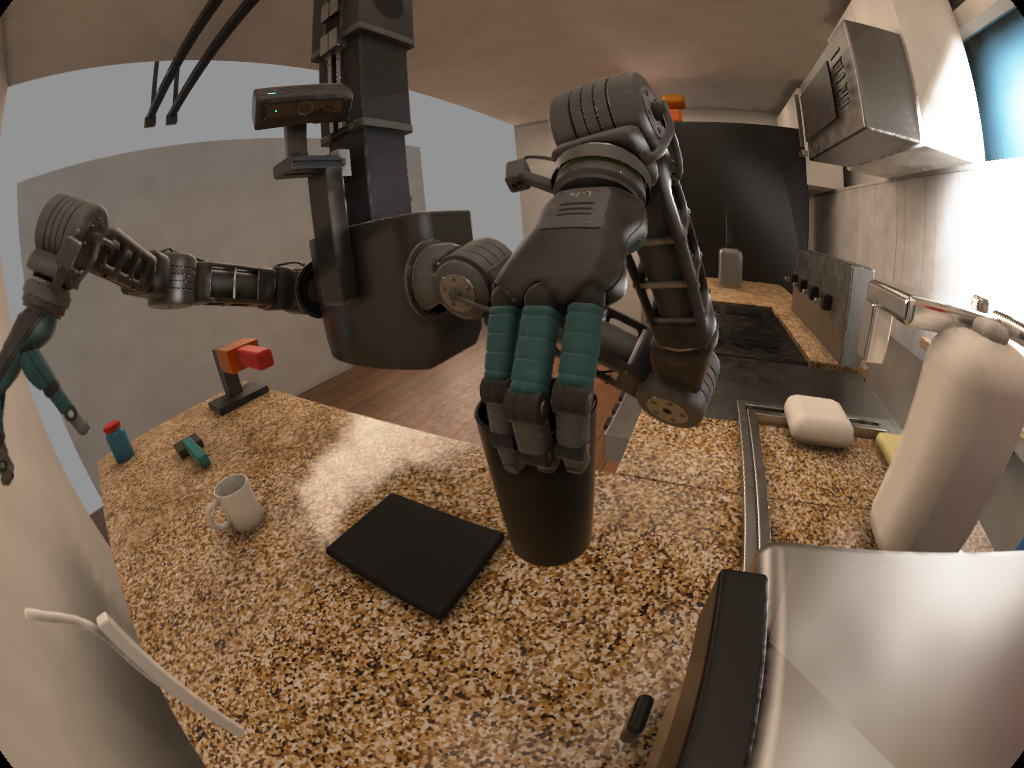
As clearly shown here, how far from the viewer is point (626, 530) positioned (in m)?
0.49

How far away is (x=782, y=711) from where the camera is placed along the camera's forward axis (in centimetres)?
7.5

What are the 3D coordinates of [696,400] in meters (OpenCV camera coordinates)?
(0.226, 0.020, 0.427)

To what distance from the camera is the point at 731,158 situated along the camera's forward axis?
2109 mm

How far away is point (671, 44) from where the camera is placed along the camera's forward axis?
158.1cm

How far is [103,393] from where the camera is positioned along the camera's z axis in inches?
68.48

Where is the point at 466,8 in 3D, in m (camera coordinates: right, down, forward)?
(-0.232, -1.913, 1.248)

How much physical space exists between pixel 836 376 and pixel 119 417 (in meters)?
4.33

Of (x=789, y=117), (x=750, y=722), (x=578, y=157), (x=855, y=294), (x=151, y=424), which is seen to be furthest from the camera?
(x=151, y=424)

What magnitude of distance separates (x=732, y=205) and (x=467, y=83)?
7.353ft

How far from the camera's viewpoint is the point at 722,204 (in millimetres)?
2293

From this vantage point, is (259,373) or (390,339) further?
(259,373)

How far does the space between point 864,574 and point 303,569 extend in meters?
0.61

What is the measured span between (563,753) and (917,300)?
0.61 m

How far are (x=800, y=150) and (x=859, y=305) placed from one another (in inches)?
76.67

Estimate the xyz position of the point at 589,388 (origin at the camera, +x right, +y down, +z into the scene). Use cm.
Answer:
(3.2, 0.2, 15.7)

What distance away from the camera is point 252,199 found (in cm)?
272.5

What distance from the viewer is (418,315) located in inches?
23.63

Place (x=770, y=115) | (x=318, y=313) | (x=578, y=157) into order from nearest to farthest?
(x=578, y=157) → (x=318, y=313) → (x=770, y=115)

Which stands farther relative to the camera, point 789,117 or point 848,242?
point 789,117

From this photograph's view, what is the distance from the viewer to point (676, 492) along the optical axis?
1.798ft

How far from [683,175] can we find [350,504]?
293.5 centimetres

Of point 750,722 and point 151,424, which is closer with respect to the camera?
point 750,722
